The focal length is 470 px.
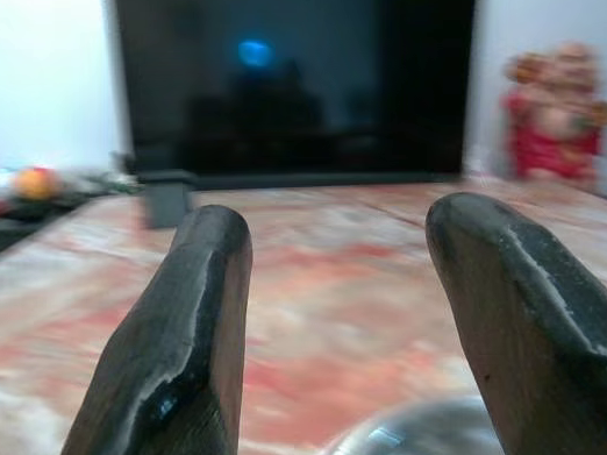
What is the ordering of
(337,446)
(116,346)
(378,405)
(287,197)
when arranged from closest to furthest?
(116,346), (337,446), (378,405), (287,197)

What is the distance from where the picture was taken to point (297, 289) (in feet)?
1.425

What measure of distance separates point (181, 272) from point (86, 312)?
38.0 centimetres

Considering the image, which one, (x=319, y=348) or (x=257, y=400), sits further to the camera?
(x=319, y=348)

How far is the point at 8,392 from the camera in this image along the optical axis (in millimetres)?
288

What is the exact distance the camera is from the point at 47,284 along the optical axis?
1.518 feet

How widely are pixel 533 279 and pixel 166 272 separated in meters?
0.053

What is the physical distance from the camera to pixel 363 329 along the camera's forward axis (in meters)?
0.360

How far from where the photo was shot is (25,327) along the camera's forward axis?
1.232 ft

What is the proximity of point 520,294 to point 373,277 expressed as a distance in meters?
0.396

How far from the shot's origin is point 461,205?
92 mm

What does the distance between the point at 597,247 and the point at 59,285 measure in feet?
1.942

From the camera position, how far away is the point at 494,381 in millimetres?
76

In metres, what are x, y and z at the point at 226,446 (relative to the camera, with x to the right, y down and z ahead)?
(-0.011, 0.031, 0.064)

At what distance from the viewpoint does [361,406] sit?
0.272 m

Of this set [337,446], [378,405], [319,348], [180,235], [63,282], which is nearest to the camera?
[180,235]

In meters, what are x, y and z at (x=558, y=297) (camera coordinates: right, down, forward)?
(0.034, 0.009, 0.062)

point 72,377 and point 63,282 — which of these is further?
point 63,282

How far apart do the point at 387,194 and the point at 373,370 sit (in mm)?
545

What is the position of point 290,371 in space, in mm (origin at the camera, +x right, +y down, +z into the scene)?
(-10, 97, 308)

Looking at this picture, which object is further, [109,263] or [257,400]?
[109,263]

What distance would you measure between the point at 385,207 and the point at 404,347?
16.84 inches

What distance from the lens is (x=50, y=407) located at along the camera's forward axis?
27.4 cm
